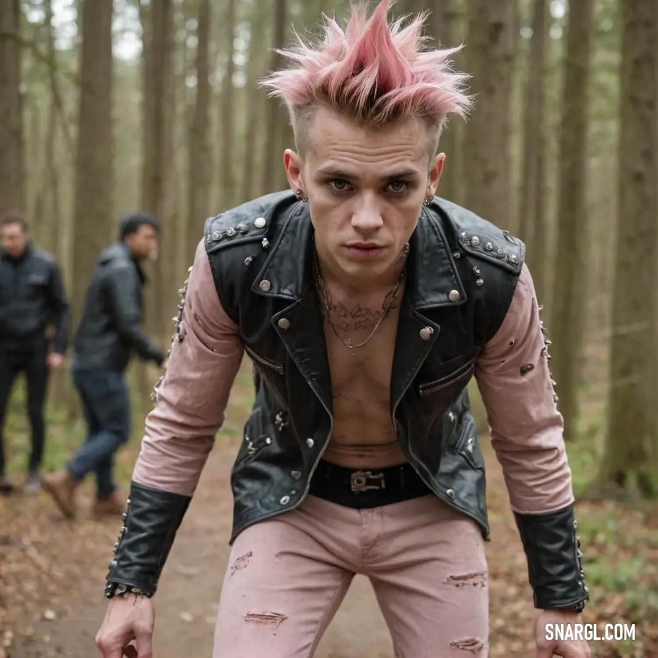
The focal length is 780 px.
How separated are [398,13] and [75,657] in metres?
8.85

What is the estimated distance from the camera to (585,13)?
30.4 ft

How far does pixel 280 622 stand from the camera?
2232 millimetres

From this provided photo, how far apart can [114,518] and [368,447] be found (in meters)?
4.92

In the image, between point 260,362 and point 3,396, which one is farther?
point 3,396

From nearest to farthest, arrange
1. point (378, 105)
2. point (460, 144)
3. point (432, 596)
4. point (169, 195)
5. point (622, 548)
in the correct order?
point (378, 105)
point (432, 596)
point (622, 548)
point (460, 144)
point (169, 195)

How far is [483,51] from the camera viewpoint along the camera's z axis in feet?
27.3

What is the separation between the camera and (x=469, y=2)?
842cm

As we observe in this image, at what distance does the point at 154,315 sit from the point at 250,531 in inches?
503

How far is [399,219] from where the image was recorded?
2.11 meters

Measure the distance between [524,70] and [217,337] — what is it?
15.2 meters

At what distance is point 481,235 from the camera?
7.72 ft

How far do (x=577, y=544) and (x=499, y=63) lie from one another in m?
6.98

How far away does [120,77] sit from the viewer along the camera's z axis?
82.9 ft

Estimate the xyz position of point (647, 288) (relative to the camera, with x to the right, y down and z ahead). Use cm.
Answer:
(276, -35, 674)

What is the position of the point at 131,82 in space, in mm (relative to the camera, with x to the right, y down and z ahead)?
(-7114, -8868, 28016)

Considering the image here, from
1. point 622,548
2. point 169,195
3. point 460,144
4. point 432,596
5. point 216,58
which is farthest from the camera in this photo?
point 216,58

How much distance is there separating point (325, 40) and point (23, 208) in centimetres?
914

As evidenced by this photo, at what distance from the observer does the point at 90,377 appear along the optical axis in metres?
6.43

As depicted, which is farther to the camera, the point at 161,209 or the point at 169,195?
the point at 169,195

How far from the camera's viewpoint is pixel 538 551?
2.40 metres

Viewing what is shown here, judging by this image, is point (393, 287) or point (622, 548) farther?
point (622, 548)

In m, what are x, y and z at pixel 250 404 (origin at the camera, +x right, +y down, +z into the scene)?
(-1.41, 1.36, 13.98)
